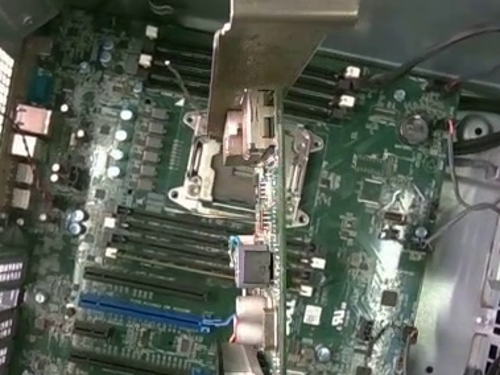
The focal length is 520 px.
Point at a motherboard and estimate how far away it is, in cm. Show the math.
Position in the image: (131, 210)
Edges: (9, 221), (420, 283)
Span in the image = √((420 − 9)² + (283 − 221)²) = 416 px
True span ≈ 30.1 cm
Distance = focal length × true span ÷ span in the image = 520 × 30.1 ÷ 416 = 37.6 cm
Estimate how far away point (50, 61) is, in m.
0.370
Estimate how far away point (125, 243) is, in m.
0.375
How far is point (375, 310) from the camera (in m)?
0.382
